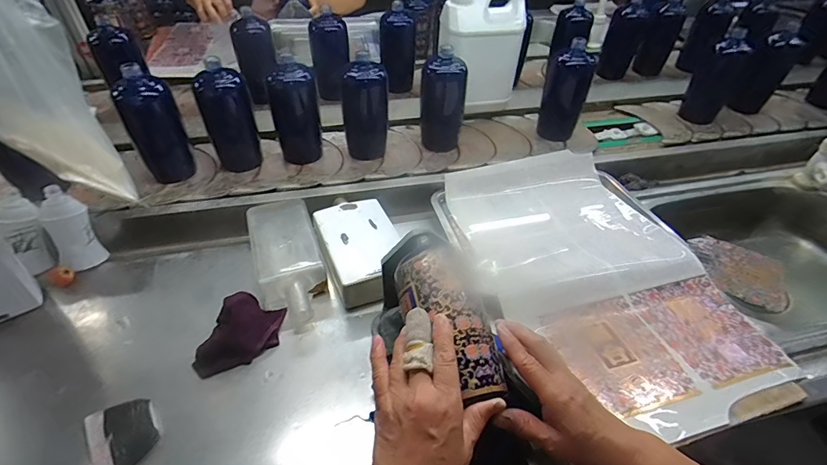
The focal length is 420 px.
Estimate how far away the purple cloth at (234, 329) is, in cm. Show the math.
Opposite edges: (250, 292), (202, 379)
Real span ≈ 11.9 cm
Span in the image = √((250 - 202)² + (379 - 292)²) = 99 px
Depth = focal length · real span / span in the image = 420 · 11.9 / 99 = 50.5 cm
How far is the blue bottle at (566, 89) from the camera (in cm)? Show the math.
Opposite edges: (582, 37), (547, 140)
Real span ≈ 21.8 cm
Span in the image = √((582 - 547)² + (140 - 37)²) = 109 px
Depth = focal length · real span / span in the image = 420 · 21.8 / 109 = 84.0 cm
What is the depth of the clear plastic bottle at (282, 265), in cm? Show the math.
Opposite edges: (275, 202), (302, 332)
Real span ≈ 19.0 cm
Span in the image = √((302 - 275)² + (332 - 202)²) = 133 px
Depth = focal length · real span / span in the image = 420 · 19.0 / 133 = 60.0 cm
